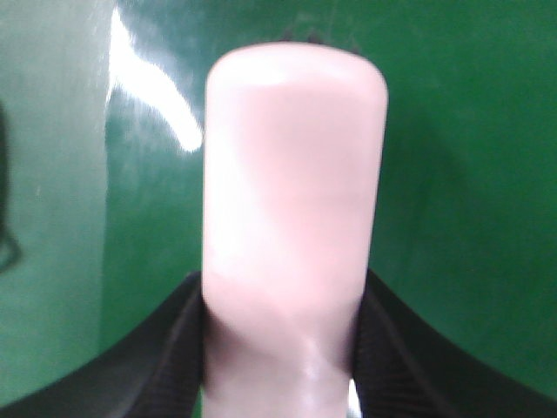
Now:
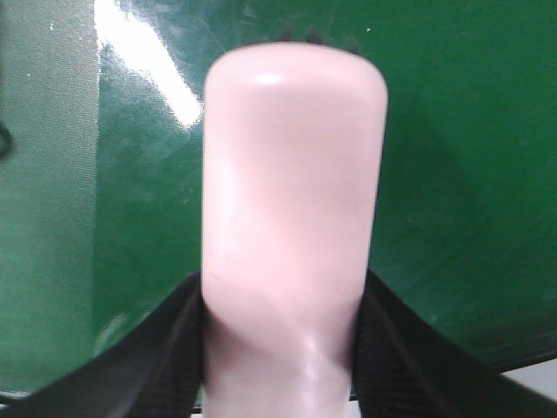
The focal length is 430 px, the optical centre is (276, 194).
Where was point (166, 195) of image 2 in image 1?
hidden
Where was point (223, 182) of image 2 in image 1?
moved
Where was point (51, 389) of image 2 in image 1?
on the gripper
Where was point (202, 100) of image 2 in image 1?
hidden
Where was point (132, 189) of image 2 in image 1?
[137, 296]
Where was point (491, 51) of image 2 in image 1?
[491, 170]
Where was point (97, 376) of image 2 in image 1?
on the gripper
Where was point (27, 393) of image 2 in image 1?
out of view
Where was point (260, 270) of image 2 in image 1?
moved
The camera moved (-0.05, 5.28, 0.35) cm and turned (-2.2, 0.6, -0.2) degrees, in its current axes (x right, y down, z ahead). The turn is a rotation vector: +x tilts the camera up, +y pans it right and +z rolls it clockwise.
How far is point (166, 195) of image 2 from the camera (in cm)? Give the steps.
In image 1: hidden, so can't triangulate
Depth by eye ≈ 25.1 cm
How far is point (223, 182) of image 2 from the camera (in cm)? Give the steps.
In image 1: it moved, so can't triangulate
Depth by eye ≈ 9.8 cm
